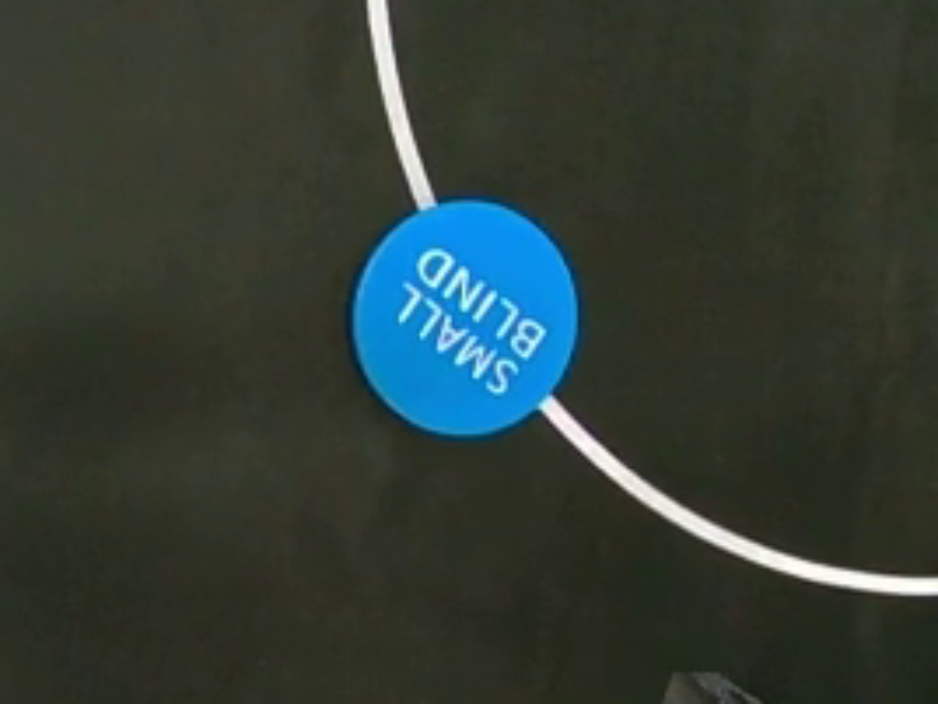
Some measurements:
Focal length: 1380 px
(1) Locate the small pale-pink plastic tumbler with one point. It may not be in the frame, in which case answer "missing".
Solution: missing
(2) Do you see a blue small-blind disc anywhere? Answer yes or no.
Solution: yes
